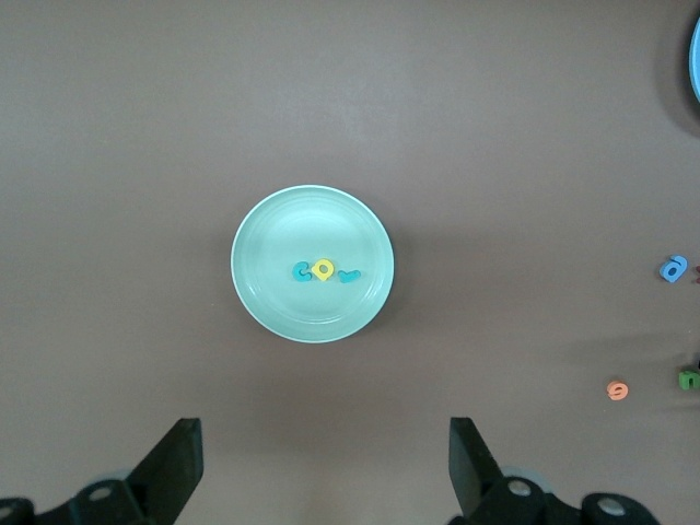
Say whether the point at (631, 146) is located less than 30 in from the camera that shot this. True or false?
True
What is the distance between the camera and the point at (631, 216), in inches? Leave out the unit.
20.7
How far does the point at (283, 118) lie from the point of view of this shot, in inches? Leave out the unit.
19.7
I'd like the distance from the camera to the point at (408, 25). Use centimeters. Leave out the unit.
47.6
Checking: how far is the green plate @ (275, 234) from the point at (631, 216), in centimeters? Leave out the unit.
44.6
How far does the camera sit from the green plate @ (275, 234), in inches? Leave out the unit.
20.7
